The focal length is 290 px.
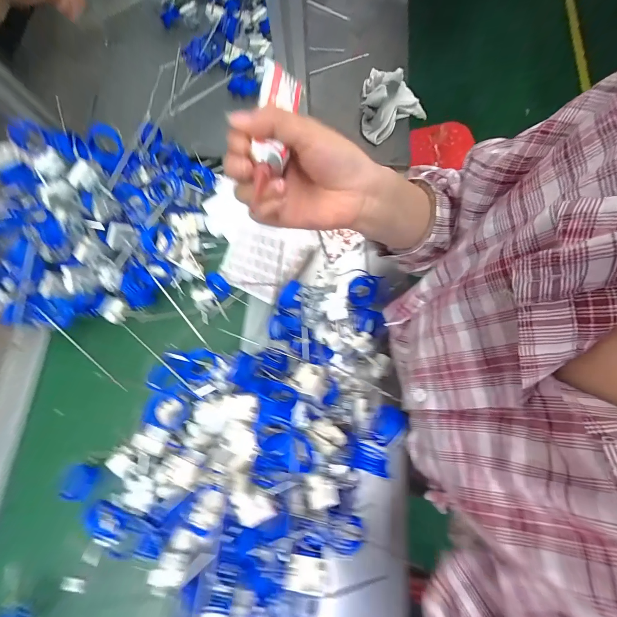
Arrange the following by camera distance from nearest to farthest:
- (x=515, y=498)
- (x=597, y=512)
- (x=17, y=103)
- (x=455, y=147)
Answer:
(x=597, y=512), (x=515, y=498), (x=17, y=103), (x=455, y=147)

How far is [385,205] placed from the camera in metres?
0.234

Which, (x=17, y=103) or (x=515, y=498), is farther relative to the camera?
(x=17, y=103)

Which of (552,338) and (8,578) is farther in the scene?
(8,578)

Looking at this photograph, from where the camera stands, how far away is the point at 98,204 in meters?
0.442

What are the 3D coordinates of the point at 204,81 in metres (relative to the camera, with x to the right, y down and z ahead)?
(-0.203, -0.443, 0.570)

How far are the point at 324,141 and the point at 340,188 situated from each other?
3.3cm

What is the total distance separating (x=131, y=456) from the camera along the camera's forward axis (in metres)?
0.425

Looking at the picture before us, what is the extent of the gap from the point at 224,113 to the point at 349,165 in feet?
1.597

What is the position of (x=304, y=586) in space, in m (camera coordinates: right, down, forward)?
(-0.004, 0.280, 0.294)

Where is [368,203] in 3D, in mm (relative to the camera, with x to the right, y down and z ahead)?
(46, -81, 224)

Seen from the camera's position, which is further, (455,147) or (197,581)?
(455,147)

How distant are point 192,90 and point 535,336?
2.301ft

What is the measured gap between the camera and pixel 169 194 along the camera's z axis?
0.493 meters

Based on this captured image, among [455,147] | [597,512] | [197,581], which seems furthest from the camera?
[455,147]

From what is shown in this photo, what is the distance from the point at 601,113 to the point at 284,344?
0.395 meters

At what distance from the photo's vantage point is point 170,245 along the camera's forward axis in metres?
0.473

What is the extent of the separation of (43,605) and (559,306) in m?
0.705

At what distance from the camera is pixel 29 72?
78.1cm

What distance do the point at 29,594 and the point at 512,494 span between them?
0.622 metres

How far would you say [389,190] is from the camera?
0.760 feet

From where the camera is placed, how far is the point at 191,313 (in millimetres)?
499

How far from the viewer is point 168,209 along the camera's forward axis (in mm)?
504
